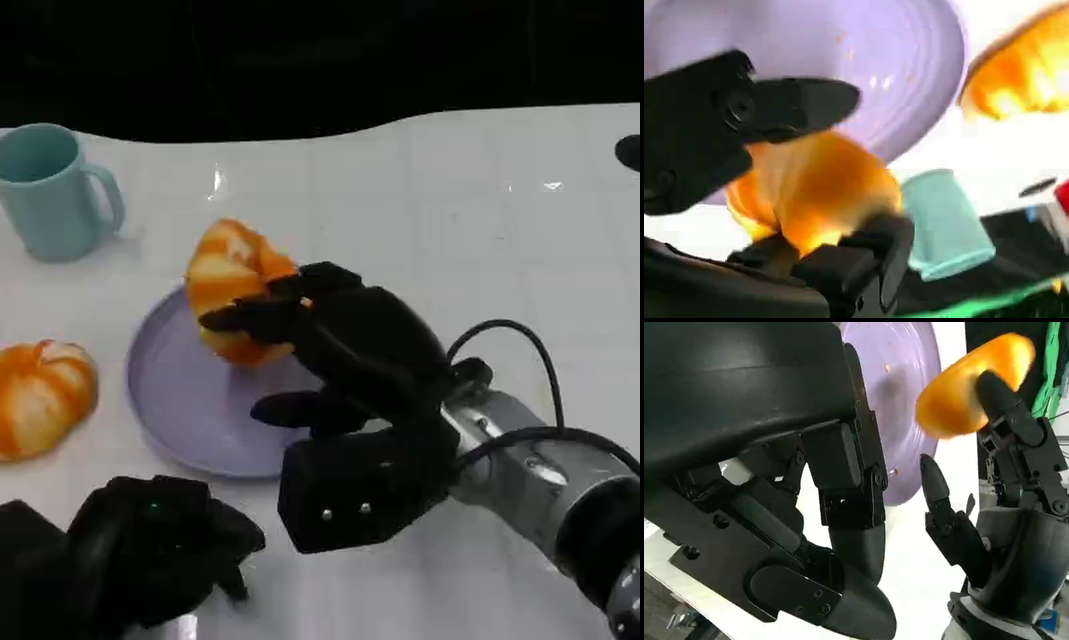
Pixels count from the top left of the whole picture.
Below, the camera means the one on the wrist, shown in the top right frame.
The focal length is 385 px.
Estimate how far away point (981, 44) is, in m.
0.24
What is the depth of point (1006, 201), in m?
0.58
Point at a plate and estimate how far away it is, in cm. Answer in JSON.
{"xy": [817, 34], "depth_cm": 18.7}
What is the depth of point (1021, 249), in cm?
89.6
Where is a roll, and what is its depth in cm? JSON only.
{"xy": [1048, 58], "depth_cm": 22.3}
